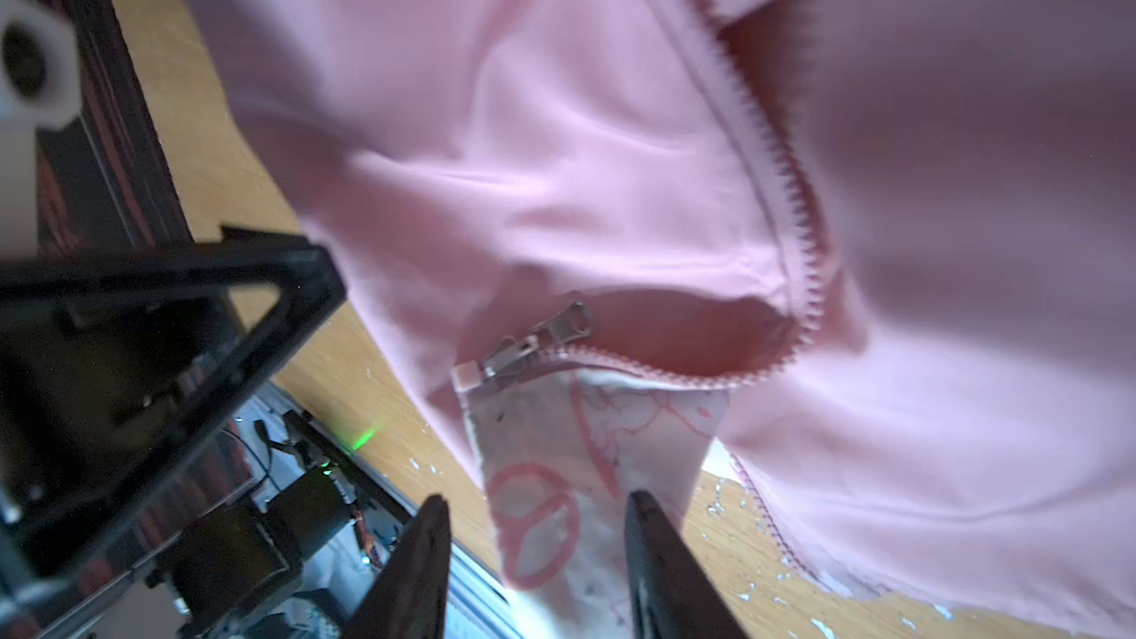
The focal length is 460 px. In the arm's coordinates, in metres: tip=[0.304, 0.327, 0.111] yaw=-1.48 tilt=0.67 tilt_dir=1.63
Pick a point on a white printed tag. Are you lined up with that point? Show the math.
White printed tag: pixel (572, 454)
Where the gripper would land if lowered vertically: (525, 518)
Gap right in the image ≈ -0.011 m, ignoring height (the point only appears right of the landing spot because of the viewpoint)
Gap up in the image ≈ -0.020 m, ignoring height (the point only appears above the landing spot because of the viewpoint)
Image right, in the arm's axes = (cos(yaw), sin(yaw)) = (cos(-1.48), sin(-1.48)) = (0.091, -0.996)
Image up, in the arm's axes = (-sin(yaw), cos(yaw)) = (0.996, 0.091)
Move = gap right × image right + gap up × image up = -0.011 × (0.091, -0.996) + (-0.020) × (0.996, 0.091) = (-0.021, 0.009) m
Target = tip + move = (0.304, 0.327) + (-0.021, 0.009) = (0.283, 0.336) m
Distance to move = √((-0.021)² + 0.009²) = 0.023 m
Lined up (within 0.02 m)? 0.023 ≥ 0.02, so no
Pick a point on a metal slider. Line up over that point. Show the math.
Metal slider: pixel (530, 346)
Where the gripper would land if lowered vertically: (525, 518)
Gap right in the image ≈ -0.032 m
Gap up in the image ≈ 0.001 m
Image right, in the arm's axes = (cos(yaw), sin(yaw)) = (cos(-1.48), sin(-1.48)) = (0.091, -0.996)
Image up, in the arm's axes = (-sin(yaw), cos(yaw)) = (0.996, 0.091)
Move = gap right × image right + gap up × image up = -0.032 × (0.091, -0.996) + 0.001 × (0.996, 0.091) = (-0.002, 0.032) m
Target = tip + move = (0.304, 0.327) + (-0.002, 0.032) = (0.302, 0.359) m
Distance to move = √((-0.002)² + 0.032²) = 0.032 m
Lined up before the move (within 0.02 m)? 0.032 ≥ 0.02, so no
